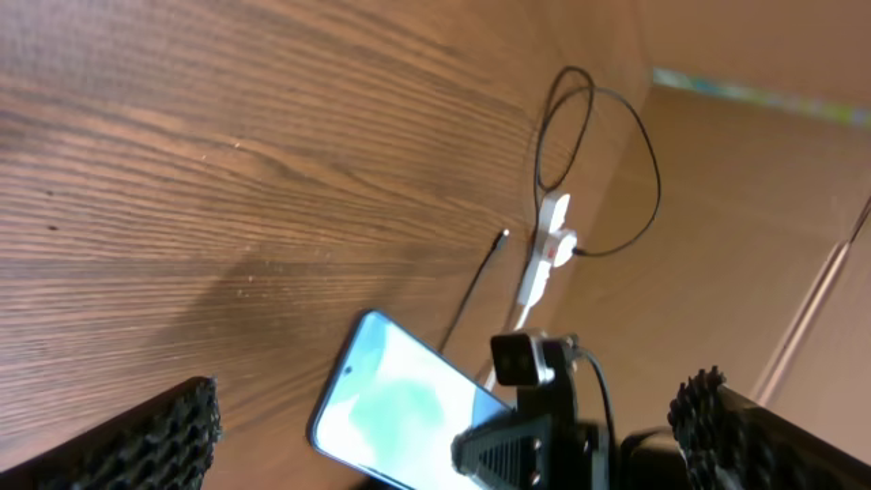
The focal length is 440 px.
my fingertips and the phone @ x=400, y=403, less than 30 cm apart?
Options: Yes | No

Yes

